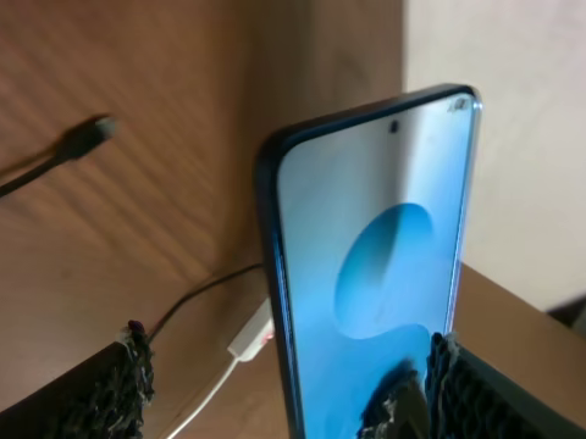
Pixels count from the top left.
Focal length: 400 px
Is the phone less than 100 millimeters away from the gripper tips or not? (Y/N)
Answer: Y.
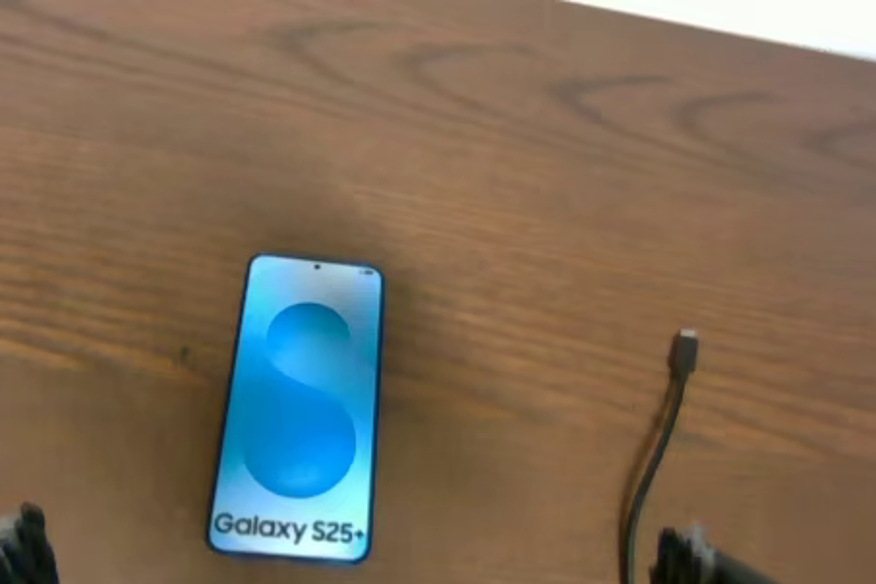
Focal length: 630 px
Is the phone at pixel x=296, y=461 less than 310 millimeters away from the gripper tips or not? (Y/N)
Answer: Y.
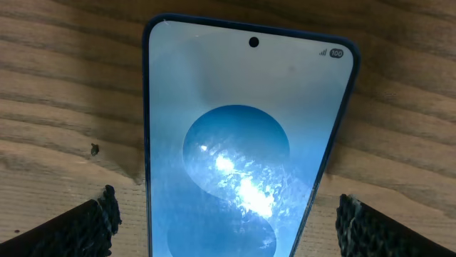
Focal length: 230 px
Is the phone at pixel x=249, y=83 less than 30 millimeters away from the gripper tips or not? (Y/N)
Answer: N.
